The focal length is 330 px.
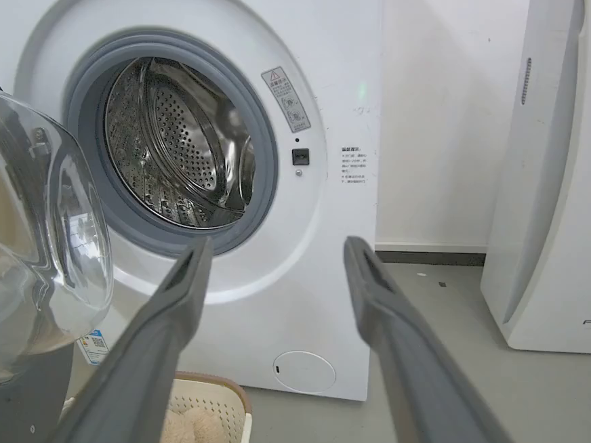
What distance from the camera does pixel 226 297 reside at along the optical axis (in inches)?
21.70

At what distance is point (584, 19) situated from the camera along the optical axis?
46.2 centimetres

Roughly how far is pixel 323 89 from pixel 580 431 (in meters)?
0.699

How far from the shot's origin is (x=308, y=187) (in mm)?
459

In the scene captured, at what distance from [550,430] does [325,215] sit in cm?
54.7

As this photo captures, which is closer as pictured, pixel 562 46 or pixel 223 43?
pixel 223 43

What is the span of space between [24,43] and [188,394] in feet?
1.881

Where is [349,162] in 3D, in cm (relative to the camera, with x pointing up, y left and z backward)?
(7.3, -6.6, -41.6)

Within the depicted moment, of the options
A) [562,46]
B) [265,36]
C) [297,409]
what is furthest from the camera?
[297,409]

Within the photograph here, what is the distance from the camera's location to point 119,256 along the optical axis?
1.829 feet

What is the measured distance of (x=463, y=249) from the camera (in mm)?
985

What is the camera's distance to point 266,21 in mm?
367

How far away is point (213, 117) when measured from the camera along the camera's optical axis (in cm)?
81.5

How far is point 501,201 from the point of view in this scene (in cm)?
74.4

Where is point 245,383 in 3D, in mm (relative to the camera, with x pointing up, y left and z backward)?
(-314, 97, -635)

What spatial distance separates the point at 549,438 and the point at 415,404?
0.713 meters

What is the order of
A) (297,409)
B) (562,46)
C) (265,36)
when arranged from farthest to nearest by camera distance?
(297,409) > (562,46) > (265,36)

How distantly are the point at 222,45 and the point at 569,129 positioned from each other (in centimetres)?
53.6

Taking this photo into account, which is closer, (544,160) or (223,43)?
(223,43)

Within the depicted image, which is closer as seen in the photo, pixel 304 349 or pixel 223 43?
pixel 223 43

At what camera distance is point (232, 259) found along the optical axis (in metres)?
0.532

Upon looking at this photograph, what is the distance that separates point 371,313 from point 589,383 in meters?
0.826

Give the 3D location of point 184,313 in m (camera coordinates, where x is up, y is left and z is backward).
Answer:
(-0.023, 0.027, -0.080)
